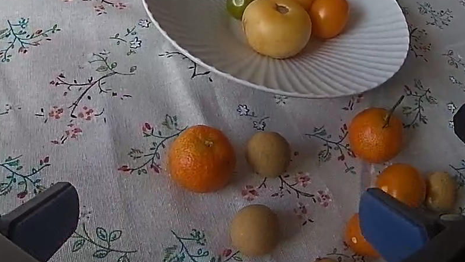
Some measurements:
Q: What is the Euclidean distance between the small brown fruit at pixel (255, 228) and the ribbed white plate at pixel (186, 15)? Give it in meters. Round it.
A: approximately 0.16 meters
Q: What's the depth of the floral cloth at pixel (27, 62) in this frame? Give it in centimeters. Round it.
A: approximately 29 centimeters
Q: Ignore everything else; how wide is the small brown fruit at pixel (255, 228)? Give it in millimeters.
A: approximately 26 millimeters
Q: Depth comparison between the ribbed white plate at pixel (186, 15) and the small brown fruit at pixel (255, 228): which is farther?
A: the ribbed white plate
